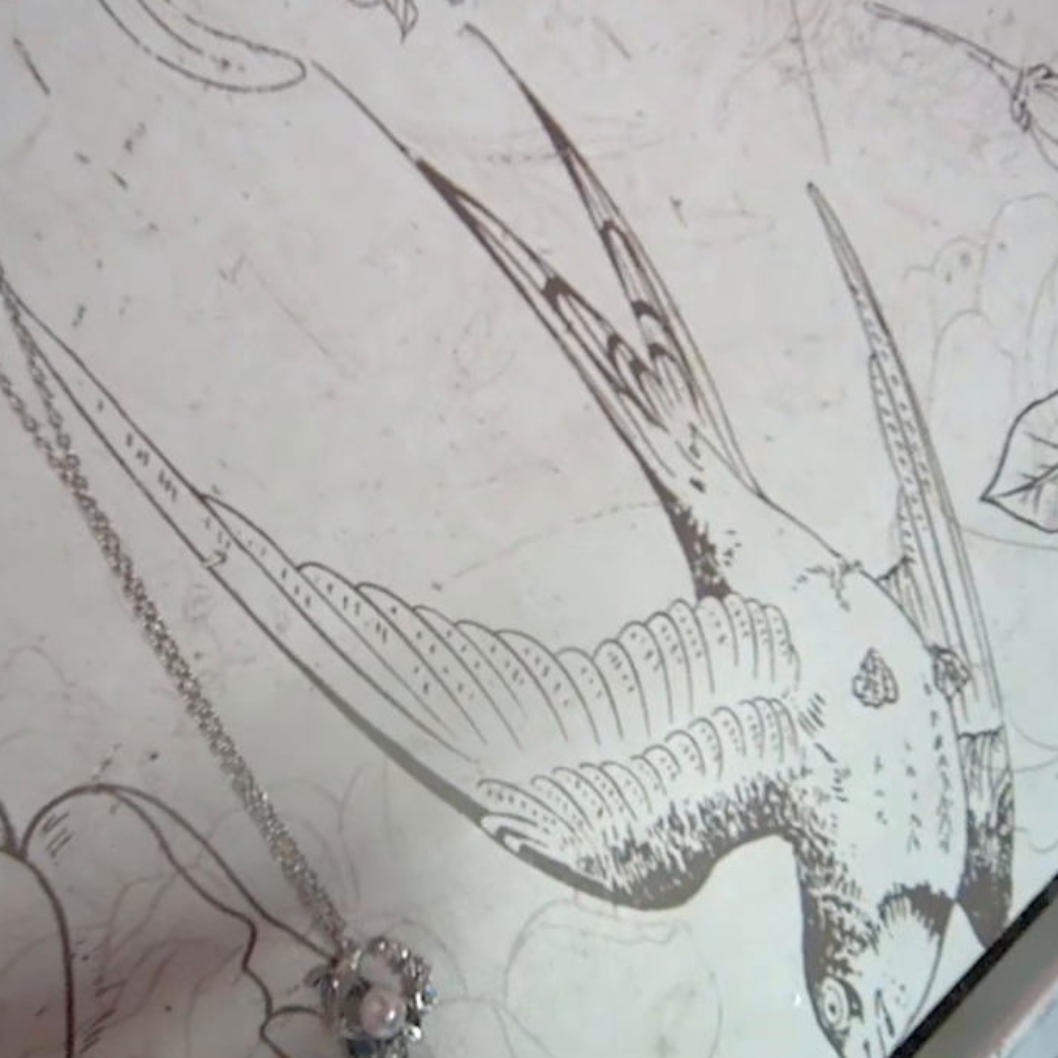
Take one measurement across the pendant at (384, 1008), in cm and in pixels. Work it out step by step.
Actual span ≈ 1.4 cm
Opposite edges: (352, 949), (407, 1049)
Span in the image = √((407 − 352)² + (1049 − 949)²) = 114 px
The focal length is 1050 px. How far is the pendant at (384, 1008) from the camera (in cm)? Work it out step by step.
Distance from the camera = focal length × actual span ÷ span in the image = 1050 × 1.4 ÷ 114 = 12.9 cm
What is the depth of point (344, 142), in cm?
15.1
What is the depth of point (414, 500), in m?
0.15
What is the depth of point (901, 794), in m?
0.17
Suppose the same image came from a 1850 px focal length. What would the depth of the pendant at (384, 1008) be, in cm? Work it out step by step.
Distance from the camera = focal length × actual span ÷ span in the image = 1850 × 1.4 ÷ 114 = 22.7 cm
